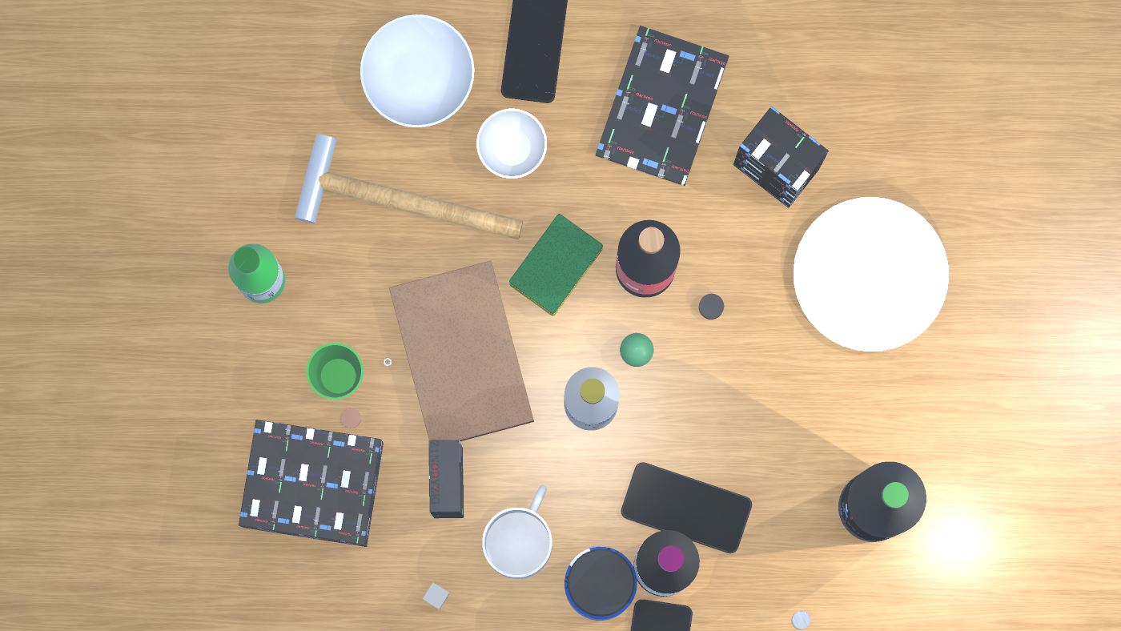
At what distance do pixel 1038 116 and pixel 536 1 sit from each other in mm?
655

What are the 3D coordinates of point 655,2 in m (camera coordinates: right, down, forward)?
(0.121, -0.399, 4.680)

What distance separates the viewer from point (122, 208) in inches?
183.21

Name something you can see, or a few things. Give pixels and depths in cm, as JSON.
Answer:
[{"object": "book", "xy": [662, 106], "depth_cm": 465.3}]

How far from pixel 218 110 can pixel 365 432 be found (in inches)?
17.77

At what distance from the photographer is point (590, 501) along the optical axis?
4.617 m

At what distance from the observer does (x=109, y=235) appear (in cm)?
465.0

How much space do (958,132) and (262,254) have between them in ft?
2.966

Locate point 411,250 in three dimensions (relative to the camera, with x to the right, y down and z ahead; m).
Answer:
(-0.189, -0.083, 4.649)

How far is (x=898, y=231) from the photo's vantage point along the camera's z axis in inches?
182.79

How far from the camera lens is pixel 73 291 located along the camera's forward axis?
4.643m

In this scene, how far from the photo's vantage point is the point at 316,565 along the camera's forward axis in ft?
15.122

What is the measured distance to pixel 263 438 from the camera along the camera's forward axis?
454.7cm

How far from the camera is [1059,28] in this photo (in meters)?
4.677

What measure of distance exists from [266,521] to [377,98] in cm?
55.8
